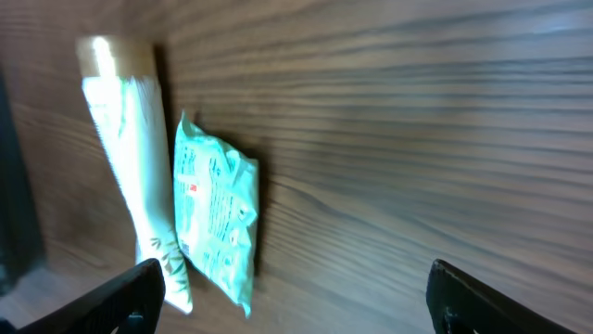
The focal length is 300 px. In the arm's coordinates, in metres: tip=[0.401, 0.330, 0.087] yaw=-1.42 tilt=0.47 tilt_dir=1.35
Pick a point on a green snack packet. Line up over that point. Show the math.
Green snack packet: pixel (215, 172)
Spot straight below the gripper: (363, 186)
Gap right in the picture ~ -0.089 m
Gap up in the picture ~ 0.003 m
Picture right, in the arm's axes = (cos(yaw), sin(yaw)) = (cos(-1.42), sin(-1.42)) = (0.150, -0.989)
Picture up, in the arm's axes = (-sin(yaw), cos(yaw)) = (0.989, 0.150)
Move = gap right * picture right + gap up * picture up = -0.089 * (0.150, -0.989) + 0.003 * (0.989, 0.150) = (-0.010, 0.088) m
Goal = tip + move = (0.401, 0.330) + (-0.010, 0.088) = (0.391, 0.418) m
Distance to move = sqrt((-0.010)**2 + 0.088**2) = 0.089 m
Lined up to begin with (within 0.02 m)? 0.089 >= 0.02, so no
